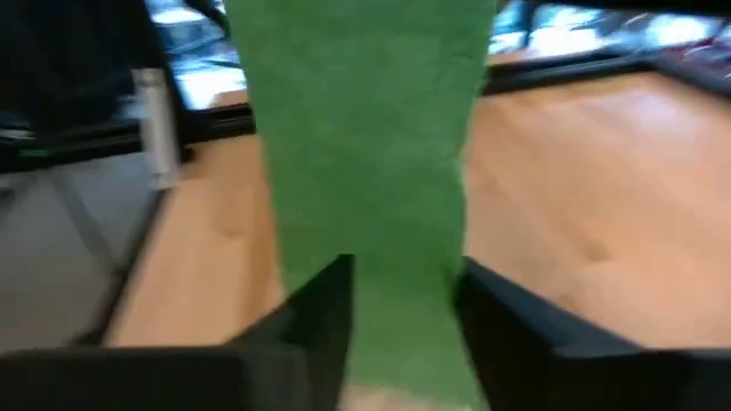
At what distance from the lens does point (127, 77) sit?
7.842 feet

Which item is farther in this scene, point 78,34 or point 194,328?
point 78,34

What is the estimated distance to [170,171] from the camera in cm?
44.6

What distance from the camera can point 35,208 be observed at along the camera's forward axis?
1.400ft

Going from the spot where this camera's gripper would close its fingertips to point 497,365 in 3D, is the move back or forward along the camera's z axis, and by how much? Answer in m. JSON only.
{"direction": "back", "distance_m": 0.032}

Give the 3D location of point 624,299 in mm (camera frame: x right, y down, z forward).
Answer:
(186, 69, 270)

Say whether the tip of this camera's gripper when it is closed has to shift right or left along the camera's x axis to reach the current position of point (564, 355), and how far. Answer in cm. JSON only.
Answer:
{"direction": "right", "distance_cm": 1.9}

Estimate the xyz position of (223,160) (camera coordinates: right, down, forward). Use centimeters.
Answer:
(-19.3, -5.9, 47.6)

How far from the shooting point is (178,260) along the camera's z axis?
1.118ft

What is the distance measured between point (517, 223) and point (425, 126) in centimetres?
28.4

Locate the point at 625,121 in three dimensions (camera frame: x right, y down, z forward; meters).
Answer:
(0.324, -0.109, 0.470)

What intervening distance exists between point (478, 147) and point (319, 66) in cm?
39.0

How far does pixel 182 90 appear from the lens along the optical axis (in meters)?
0.483

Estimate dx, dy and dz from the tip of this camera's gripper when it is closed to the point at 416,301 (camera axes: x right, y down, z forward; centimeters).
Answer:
(0.3, 1.0, 0.1)

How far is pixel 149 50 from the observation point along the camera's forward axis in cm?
43.7

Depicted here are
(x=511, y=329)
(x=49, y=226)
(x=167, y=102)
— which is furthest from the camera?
(x=167, y=102)

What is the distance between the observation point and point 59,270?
13.48 inches

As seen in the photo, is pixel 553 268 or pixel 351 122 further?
pixel 553 268

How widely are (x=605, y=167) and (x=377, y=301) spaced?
0.387m

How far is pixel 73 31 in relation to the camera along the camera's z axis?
80.07 inches

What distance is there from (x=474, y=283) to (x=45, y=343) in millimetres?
348

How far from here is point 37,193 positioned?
45.1 centimetres

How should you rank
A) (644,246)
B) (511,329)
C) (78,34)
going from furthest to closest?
(78,34) > (644,246) > (511,329)

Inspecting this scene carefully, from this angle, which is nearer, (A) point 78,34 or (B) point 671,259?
(B) point 671,259

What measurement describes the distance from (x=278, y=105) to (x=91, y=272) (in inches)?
13.69

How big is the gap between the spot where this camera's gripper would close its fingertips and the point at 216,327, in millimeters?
227
